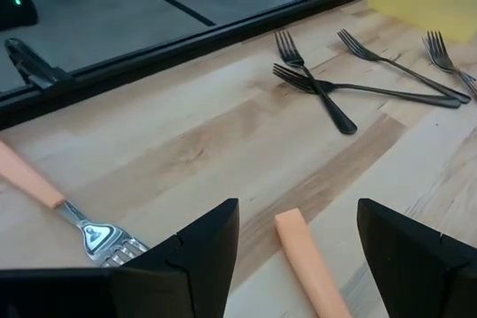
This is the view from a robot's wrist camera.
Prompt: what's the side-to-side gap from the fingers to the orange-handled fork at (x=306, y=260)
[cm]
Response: Right 1.1cm

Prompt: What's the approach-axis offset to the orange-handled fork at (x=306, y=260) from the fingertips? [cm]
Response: 4.9cm

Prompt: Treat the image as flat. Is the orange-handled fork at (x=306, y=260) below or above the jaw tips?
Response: Below

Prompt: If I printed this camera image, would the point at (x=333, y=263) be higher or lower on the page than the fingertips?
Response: Lower

